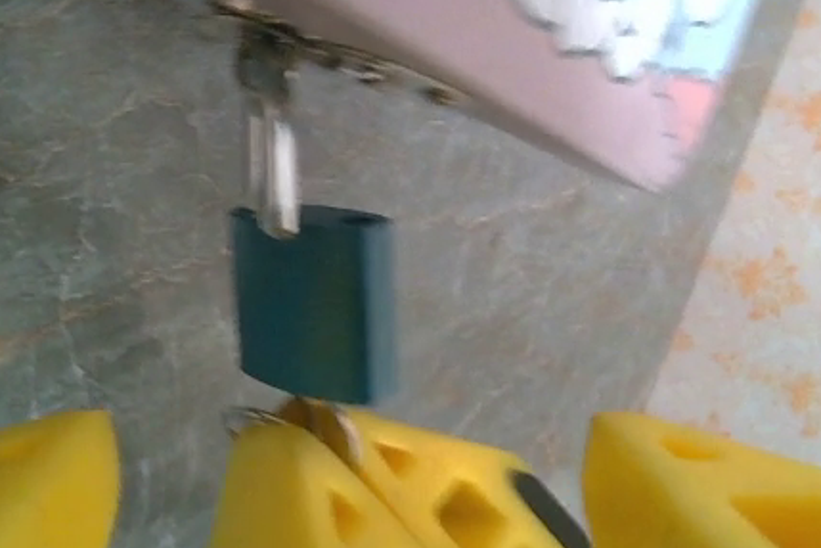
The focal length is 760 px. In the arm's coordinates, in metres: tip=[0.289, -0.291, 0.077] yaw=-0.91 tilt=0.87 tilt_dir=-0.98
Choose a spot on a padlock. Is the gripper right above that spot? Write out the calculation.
Padlock: pixel (314, 301)
Where the gripper would land: (263, 390)
Error right in the image ≈ 0.006 m
Error up in the image ≈ 0.016 m
Image right, in the arm's axes = (cos(yaw), sin(yaw)) = (cos(-0.91), sin(-0.91)) = (0.614, -0.790)
Image up, in the arm's axes = (-sin(yaw), cos(yaw)) = (0.790, 0.614)
Move = error right × image right + error up × image up = 0.006 × (0.614, -0.790) + 0.016 × (0.790, 0.614) = (0.016, 0.005) m
Goal = tip + move = (0.289, -0.291) + (0.016, 0.005) = (0.305, -0.286) m
Length of the move = √(0.016² + 0.005²) = 0.017 m
Lined up (within 0.02 m)? 0.017 < 0.02, so yes
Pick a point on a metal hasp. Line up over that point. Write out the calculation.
Metal hasp: pixel (268, 56)
Where the gripper would land: (263, 390)
Error right in the image ≈ 0.009 m
Error up in the image ≈ 0.045 m
Image right, in the arm's axes = (cos(yaw), sin(yaw)) = (cos(-0.91), sin(-0.91)) = (0.614, -0.790)
Image up, in the arm's axes = (-sin(yaw), cos(yaw)) = (0.790, 0.614)
Move = error right × image right + error up × image up = 0.009 × (0.614, -0.790) + 0.045 × (0.790, 0.614) = (0.041, 0.021) m
Goal = tip + move = (0.289, -0.291) + (0.041, 0.021) = (0.330, -0.270) m
Length of the move = √(0.041² + 0.021²) = 0.046 m
Already lined up (within 0.02 m)? 0.046 ≥ 0.02, so no
